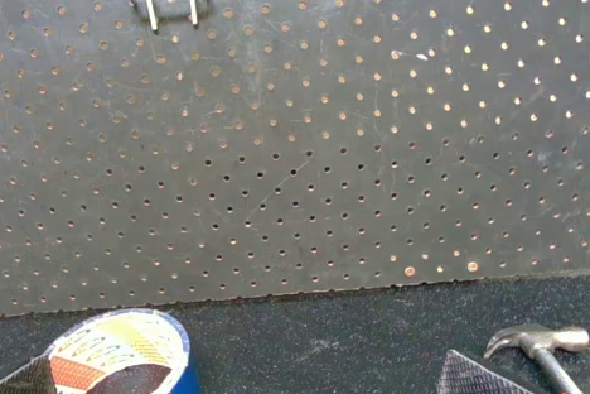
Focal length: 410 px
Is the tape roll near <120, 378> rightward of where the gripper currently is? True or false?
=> false
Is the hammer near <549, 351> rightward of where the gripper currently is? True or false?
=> true
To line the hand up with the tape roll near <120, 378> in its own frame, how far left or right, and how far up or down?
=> 9 centimeters to the left / 16 centimeters down
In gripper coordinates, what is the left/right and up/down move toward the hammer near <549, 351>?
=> 19 centimeters to the right / 12 centimeters down
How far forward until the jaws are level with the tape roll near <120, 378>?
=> 13 centimeters
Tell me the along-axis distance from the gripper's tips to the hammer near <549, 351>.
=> 12 centimeters
